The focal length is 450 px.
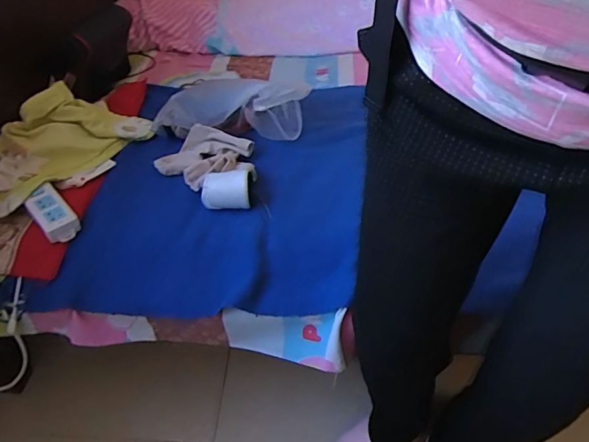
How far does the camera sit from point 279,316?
2.420 ft

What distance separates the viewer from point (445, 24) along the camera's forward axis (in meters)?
0.35

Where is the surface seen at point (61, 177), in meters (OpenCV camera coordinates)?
(-0.469, -0.088, 0.890)

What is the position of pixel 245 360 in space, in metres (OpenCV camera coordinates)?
(-0.117, 0.334, 1.077)

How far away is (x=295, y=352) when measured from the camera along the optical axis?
2.534 feet

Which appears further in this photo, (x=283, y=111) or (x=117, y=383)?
(x=117, y=383)

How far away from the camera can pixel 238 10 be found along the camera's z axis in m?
1.42

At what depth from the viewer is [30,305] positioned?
0.77 meters

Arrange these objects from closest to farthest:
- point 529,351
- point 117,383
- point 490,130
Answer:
point 490,130, point 529,351, point 117,383

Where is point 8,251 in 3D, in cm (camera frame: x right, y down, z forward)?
(-51.4, 5.5, 79.2)

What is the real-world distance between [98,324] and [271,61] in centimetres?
91.9

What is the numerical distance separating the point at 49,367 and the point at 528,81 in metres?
1.19

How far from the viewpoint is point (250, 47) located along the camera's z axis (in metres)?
1.38

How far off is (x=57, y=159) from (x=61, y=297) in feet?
1.01

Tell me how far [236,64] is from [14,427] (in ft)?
3.65

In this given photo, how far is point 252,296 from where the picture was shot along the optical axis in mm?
747

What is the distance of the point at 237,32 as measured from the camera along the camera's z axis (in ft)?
4.56

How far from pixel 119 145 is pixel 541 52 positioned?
914 millimetres

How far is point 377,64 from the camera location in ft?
1.43

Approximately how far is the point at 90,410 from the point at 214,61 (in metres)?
1.06

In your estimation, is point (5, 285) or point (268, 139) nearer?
point (5, 285)

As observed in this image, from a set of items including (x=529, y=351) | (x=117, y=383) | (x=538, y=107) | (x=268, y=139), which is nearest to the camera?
(x=538, y=107)

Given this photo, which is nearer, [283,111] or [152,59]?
[283,111]
